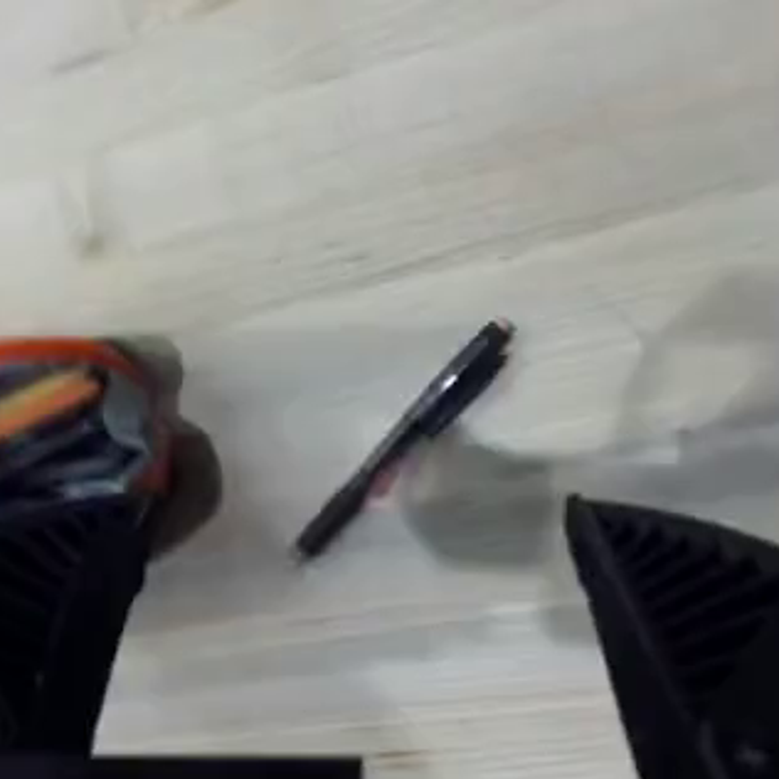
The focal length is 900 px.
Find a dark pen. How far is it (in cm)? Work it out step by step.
Location: (464, 380)
Opposite edges: (297, 558), (512, 327)
Size in the image = √((512 − 297)² + (558 − 327)²) = 316 px
Actual size ≈ 13.6 cm
Distance from the camera = focal length × actual size ÷ size in the image = 900 × 13.6 ÷ 316 = 38.7 cm
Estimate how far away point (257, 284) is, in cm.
40.1
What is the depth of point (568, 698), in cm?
36.9
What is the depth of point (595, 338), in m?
0.357
